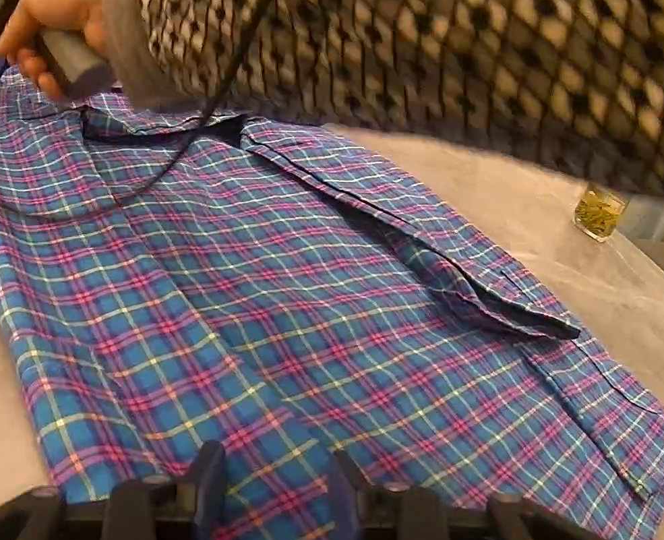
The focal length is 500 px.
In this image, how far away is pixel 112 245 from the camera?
24.5 centimetres

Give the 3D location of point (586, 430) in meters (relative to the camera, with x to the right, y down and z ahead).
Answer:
(0.168, 0.095, 0.289)

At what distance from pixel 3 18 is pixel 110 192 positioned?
182mm

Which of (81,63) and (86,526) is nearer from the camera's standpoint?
(86,526)

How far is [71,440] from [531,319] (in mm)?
290

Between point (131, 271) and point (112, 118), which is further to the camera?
point (112, 118)

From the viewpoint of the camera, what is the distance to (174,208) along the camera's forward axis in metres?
0.30

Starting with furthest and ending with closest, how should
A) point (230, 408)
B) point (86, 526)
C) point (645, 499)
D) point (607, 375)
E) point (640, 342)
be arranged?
point (640, 342)
point (607, 375)
point (645, 499)
point (230, 408)
point (86, 526)

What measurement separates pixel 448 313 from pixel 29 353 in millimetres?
249

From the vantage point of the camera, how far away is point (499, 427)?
0.26 meters

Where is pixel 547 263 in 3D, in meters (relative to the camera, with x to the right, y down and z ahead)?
(0.216, -0.013, 0.480)

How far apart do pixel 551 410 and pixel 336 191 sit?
0.704ft

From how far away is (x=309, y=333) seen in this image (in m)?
0.26

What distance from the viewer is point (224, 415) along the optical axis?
0.18 meters

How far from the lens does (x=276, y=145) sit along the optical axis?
1.344ft

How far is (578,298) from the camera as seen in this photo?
44.4 centimetres

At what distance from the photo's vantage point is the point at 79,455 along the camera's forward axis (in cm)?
13.9

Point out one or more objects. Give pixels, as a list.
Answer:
- black-and-white patterned sleeve [511,26]
- black cable [156,183]
